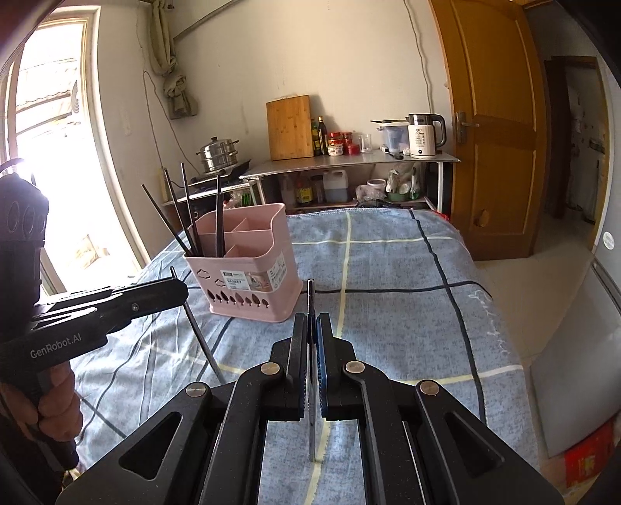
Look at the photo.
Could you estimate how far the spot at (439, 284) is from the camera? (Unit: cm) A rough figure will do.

I'd say 32 cm.

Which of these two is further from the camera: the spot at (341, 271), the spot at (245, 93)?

My answer is the spot at (245, 93).

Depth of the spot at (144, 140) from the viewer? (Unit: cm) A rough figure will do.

113 cm.

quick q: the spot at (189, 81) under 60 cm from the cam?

no

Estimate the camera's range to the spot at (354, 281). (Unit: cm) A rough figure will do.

37 cm, roughly.

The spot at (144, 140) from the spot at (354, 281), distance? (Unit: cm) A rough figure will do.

It comes to 160 cm.

